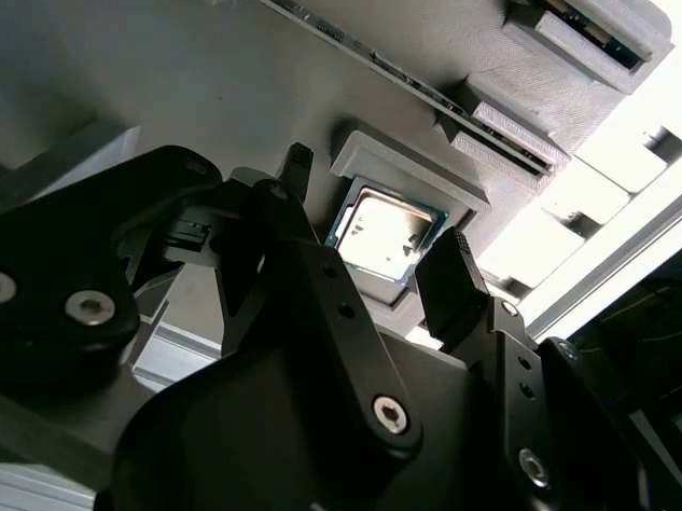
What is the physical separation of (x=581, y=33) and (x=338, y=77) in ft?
0.233

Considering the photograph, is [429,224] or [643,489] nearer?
[643,489]

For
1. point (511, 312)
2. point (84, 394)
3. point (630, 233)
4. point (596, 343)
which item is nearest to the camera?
point (84, 394)

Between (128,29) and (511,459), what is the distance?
158 mm

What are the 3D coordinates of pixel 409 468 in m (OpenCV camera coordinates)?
(0.011, 0.033, 0.067)

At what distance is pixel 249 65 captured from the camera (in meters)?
0.140

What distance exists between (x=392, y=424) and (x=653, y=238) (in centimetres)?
16.9

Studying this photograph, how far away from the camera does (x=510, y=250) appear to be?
18.6cm

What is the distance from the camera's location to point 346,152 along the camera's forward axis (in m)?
0.144

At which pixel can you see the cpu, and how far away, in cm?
[385, 233], 16.0 cm

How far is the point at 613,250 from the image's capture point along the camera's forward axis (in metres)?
0.184

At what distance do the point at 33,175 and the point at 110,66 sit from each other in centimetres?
5.0

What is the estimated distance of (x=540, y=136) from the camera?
12.8 cm

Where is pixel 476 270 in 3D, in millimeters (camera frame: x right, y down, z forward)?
(44, 5, 138)

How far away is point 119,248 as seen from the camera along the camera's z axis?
7.8 cm

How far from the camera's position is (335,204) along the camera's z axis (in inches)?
6.56

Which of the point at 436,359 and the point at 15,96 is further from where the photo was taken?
the point at 15,96

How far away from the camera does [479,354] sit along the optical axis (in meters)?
0.105
